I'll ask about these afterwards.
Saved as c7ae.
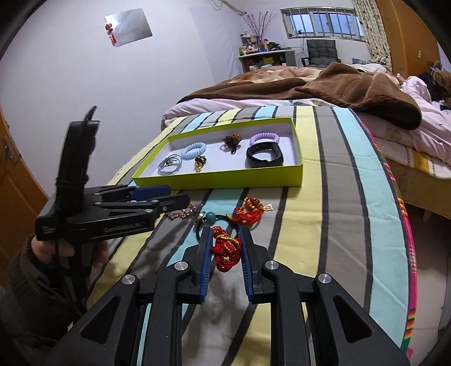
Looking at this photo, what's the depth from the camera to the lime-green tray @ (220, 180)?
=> 23.3 centimetres.
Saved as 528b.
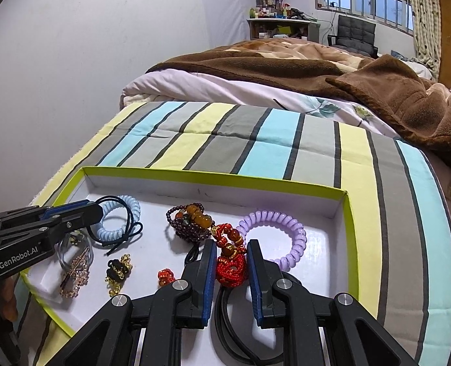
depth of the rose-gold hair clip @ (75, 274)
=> 13.0 centimetres.
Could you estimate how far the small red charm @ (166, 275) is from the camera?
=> 12.0 centimetres.
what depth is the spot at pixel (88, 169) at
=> 19.8 centimetres.
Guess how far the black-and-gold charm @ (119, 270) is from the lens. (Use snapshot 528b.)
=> 12.6 centimetres.
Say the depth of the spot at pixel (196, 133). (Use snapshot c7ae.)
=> 36.0 centimetres.
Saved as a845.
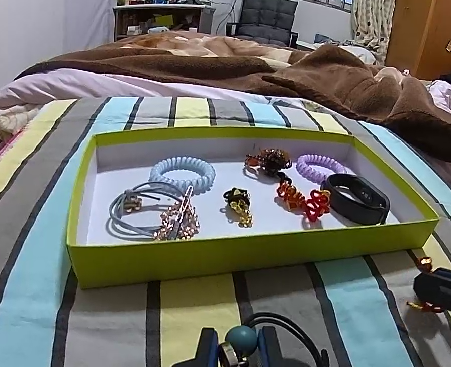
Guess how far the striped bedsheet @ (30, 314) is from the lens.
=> 14.0 centimetres.
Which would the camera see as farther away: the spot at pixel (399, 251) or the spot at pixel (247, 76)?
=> The spot at pixel (247, 76).
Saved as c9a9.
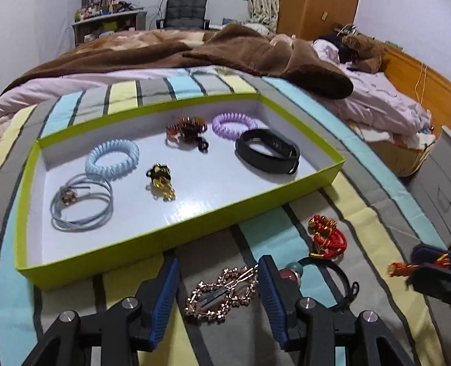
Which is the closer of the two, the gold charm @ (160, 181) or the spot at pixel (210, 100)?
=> The gold charm @ (160, 181).
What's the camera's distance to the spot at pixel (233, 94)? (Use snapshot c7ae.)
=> 74.9 centimetres.
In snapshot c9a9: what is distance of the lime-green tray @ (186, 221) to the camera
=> 12.1 centimetres.
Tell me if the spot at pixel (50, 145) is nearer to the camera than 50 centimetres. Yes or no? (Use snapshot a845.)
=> Yes.
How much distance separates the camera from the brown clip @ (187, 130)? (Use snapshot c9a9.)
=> 21.1 centimetres.
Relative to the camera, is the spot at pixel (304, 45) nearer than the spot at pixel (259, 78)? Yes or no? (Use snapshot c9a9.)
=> No.
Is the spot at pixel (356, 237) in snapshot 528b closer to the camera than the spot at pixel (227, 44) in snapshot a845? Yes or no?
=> Yes.
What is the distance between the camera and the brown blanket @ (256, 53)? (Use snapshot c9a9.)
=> 61.4 centimetres.
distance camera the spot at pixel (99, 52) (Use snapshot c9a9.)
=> 58.8 centimetres.
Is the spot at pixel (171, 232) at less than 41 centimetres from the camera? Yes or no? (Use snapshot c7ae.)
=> Yes.
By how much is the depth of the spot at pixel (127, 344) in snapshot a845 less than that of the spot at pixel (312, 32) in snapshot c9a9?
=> 142.6 centimetres.
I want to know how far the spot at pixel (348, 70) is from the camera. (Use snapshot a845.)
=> 77.7 centimetres.
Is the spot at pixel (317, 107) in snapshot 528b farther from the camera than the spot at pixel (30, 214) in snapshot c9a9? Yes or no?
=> Yes.
